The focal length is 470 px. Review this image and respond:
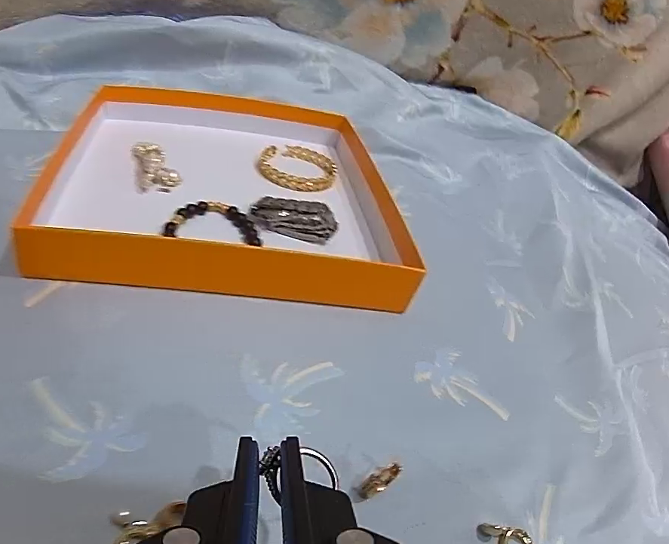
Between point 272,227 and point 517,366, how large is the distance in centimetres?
16.6

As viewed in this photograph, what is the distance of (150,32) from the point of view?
35.7 cm

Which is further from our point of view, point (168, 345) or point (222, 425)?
point (168, 345)

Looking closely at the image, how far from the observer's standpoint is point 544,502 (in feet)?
0.598

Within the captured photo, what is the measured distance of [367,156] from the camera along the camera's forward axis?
334mm

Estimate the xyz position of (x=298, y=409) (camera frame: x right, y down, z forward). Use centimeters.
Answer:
(-1.4, 5.6, 18.5)

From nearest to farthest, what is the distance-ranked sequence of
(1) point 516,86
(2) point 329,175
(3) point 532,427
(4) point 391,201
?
(3) point 532,427, (4) point 391,201, (2) point 329,175, (1) point 516,86

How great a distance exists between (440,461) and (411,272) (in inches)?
3.75

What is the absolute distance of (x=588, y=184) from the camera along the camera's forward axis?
58.7 centimetres

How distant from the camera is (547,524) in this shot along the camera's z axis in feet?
0.567

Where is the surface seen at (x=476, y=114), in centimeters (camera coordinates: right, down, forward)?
(17.4, -19.2, 52.4)

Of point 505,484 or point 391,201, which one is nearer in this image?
point 505,484

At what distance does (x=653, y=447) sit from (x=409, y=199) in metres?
0.259

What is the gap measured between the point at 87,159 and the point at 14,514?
0.247 m

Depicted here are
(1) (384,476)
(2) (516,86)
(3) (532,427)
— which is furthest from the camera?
(2) (516,86)

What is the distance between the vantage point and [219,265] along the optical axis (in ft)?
0.690

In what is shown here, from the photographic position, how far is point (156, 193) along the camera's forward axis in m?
0.276

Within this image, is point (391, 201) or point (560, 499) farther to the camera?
point (391, 201)

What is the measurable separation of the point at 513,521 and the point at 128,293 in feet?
0.674

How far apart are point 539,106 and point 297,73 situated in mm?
379

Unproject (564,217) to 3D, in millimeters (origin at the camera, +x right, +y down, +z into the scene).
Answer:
(232, -60, 426)

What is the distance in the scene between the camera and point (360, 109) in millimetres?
422

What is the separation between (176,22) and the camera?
36.4cm
